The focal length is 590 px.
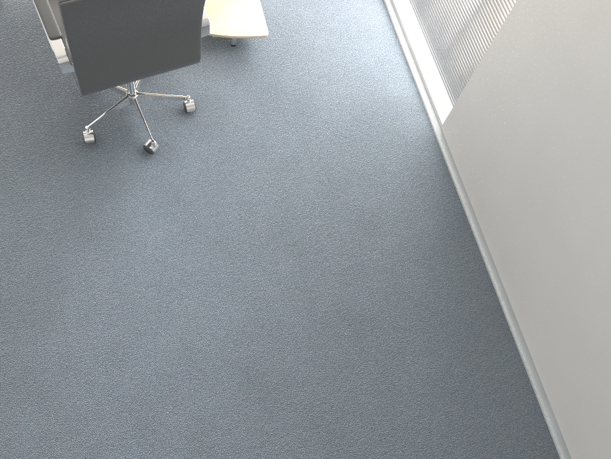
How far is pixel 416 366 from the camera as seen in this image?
2.50m

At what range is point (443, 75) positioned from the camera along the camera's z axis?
121 inches

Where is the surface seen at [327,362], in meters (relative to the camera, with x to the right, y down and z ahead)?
(0.09, 0.54, 2.46)

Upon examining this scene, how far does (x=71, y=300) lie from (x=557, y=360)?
1971 mm

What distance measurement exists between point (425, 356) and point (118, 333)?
127cm

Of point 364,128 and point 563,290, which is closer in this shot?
point 563,290

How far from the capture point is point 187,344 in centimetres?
240

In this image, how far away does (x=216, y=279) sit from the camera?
254cm

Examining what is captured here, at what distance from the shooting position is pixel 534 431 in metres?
2.46

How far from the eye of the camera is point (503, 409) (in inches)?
97.8

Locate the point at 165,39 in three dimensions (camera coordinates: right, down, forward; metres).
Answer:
(-0.52, -0.70, 2.19)

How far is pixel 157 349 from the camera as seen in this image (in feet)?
7.78

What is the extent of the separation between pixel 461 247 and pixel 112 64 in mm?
1713

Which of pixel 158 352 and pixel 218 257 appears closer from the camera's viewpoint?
pixel 158 352

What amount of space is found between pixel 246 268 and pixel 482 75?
1.33 meters

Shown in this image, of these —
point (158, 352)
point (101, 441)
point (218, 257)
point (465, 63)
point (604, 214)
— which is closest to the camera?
point (604, 214)

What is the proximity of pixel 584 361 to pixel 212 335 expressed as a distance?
4.70 feet

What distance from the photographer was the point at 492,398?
2494 mm

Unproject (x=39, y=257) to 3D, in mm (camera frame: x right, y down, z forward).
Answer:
(-1108, 116, 2463)

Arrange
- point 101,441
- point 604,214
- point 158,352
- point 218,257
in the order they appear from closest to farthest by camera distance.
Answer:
point 604,214
point 101,441
point 158,352
point 218,257

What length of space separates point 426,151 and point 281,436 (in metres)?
1.54

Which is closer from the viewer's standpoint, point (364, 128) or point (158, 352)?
point (158, 352)

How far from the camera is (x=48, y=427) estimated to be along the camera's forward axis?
7.19 ft
